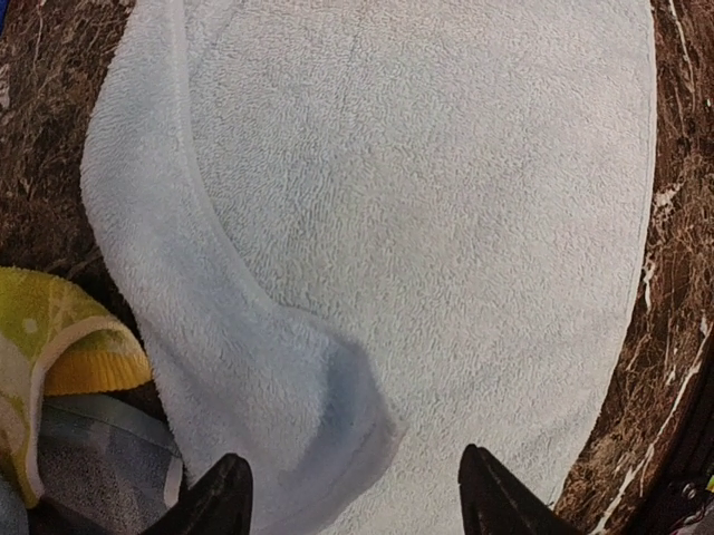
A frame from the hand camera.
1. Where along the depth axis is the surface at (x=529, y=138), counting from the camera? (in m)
Depth: 0.152 meters.
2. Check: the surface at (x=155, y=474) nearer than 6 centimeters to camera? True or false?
false
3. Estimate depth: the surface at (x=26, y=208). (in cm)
Depth: 14.4 centimeters.
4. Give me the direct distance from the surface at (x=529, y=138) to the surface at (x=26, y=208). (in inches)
Roughly 9.6 inches in a straight line.
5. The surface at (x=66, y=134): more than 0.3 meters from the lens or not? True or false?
false
